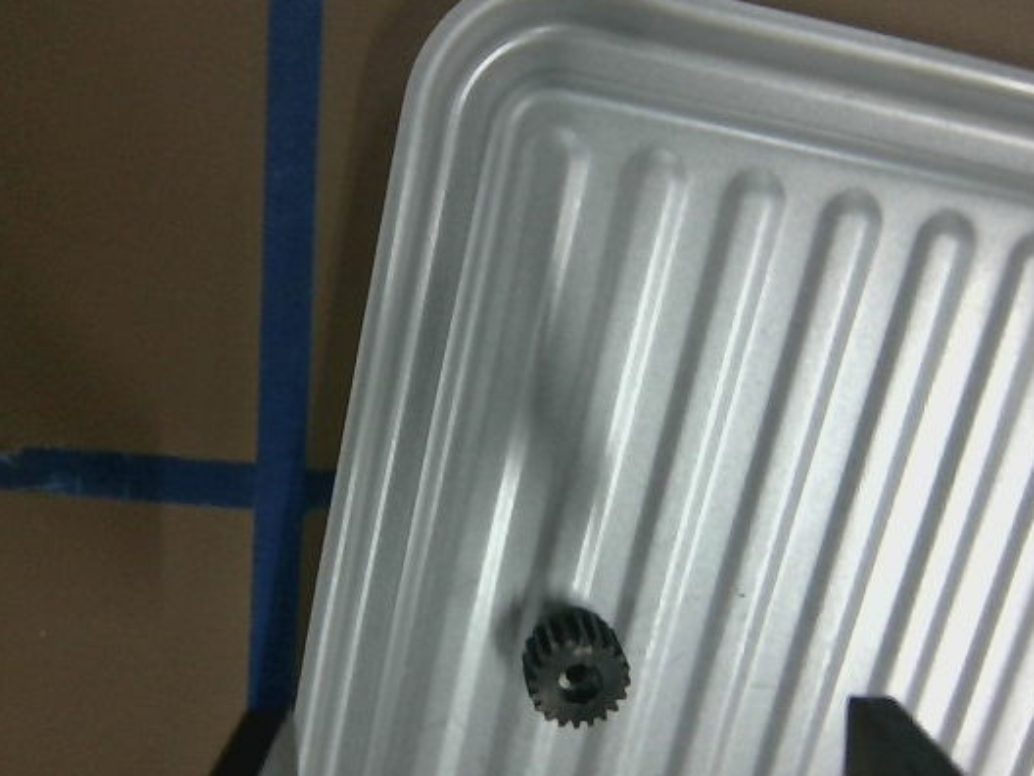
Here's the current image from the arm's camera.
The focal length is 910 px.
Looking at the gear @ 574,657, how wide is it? About 0.8 inches.
